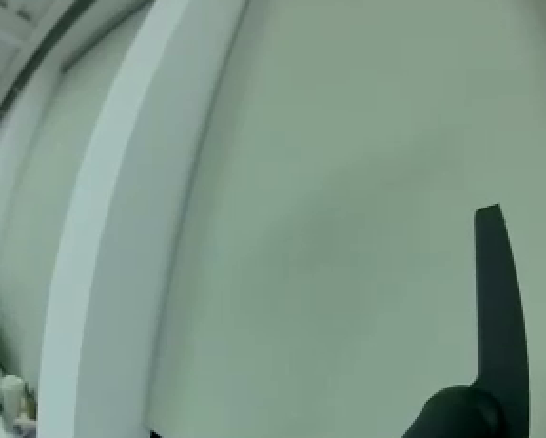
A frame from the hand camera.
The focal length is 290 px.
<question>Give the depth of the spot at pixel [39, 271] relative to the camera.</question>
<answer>33in.</answer>
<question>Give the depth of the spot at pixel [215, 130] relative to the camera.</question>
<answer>28in.</answer>
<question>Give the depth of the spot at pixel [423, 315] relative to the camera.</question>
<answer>14in.</answer>
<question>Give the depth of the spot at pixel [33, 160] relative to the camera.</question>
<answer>54in.</answer>
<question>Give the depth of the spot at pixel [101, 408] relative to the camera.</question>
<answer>16in.</answer>
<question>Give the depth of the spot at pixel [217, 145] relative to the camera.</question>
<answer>27in.</answer>
